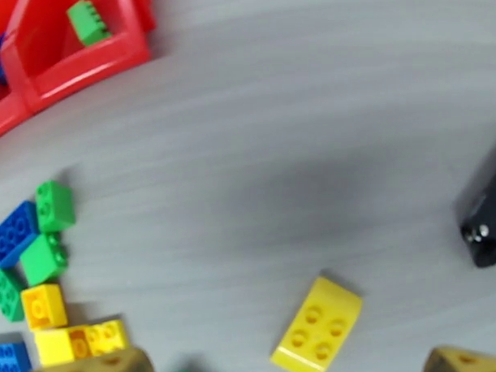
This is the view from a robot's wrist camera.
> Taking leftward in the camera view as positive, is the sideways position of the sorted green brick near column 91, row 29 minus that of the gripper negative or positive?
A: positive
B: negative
A: positive
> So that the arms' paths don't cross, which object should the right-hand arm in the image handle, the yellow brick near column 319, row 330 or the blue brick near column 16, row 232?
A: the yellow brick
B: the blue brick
A: the yellow brick
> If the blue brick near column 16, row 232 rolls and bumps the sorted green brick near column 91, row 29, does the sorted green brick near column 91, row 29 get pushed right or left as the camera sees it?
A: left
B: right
B: right
